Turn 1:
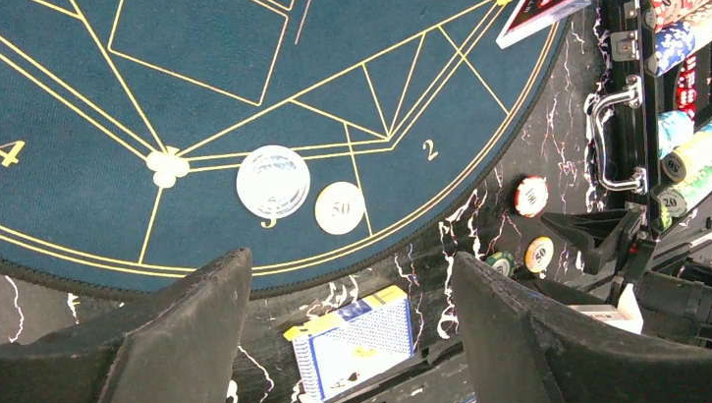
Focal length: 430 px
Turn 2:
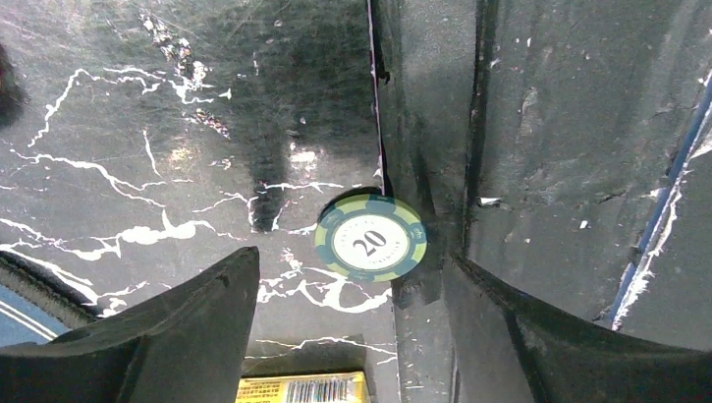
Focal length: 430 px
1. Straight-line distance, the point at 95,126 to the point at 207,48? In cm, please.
4.6 centimeters
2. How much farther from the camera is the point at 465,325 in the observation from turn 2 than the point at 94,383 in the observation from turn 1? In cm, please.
5.5 centimeters
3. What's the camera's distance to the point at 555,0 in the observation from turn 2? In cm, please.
10.8 centimeters
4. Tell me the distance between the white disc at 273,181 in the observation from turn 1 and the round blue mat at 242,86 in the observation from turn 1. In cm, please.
6.5 centimeters
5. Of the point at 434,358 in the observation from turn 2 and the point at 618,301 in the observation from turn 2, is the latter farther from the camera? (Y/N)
N
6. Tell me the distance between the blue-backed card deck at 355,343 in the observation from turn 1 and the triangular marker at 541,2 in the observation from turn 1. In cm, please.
31.8 centimeters
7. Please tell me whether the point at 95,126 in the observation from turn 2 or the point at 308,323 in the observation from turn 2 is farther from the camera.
the point at 308,323 in the observation from turn 2
